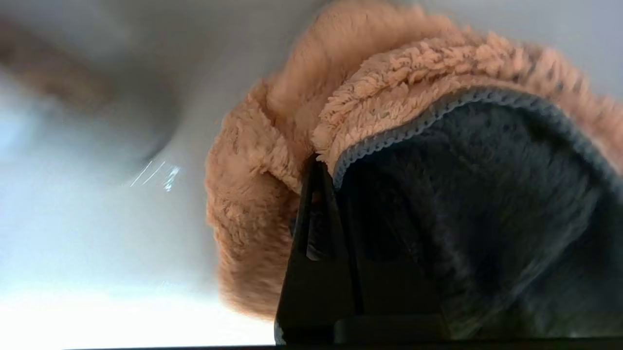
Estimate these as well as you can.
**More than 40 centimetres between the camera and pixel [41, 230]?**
no

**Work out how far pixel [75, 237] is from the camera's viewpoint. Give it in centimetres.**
The camera is separated from pixel [75, 237] by 20.8 centimetres.

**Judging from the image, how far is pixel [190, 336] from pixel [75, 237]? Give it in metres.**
The estimated distance from pixel [75, 237] to pixel [190, 336] is 0.104 metres.

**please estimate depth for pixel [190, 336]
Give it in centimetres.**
Pixel [190, 336] lies at roughly 22.5 centimetres from the camera.

